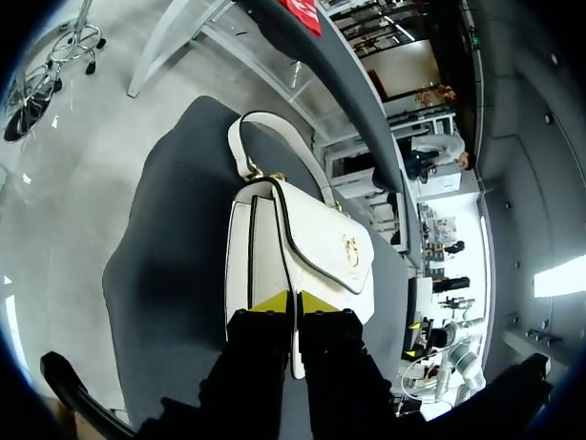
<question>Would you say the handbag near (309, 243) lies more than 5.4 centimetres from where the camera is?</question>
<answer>Yep</answer>
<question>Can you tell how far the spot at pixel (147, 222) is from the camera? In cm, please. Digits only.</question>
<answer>11.0</answer>
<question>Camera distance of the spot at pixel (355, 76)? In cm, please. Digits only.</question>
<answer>81.5</answer>
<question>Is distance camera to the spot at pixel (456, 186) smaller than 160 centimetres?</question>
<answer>Nope</answer>
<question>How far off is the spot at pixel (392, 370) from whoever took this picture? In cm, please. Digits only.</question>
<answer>64.0</answer>
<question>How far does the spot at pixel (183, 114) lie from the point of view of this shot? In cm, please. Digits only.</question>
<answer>14.2</answer>
